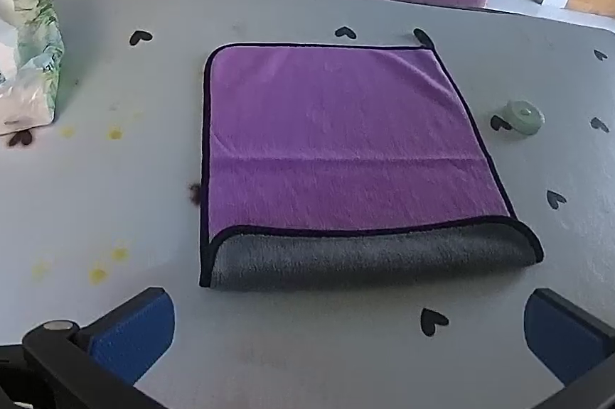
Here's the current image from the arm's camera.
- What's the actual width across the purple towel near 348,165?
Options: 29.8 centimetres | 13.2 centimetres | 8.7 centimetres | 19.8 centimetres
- 29.8 centimetres
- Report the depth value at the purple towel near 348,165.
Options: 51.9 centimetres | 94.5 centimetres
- 51.9 centimetres
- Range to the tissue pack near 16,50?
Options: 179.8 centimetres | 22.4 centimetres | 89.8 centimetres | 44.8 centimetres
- 44.8 centimetres
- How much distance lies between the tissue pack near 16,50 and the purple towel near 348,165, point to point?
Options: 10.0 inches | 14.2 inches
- 14.2 inches
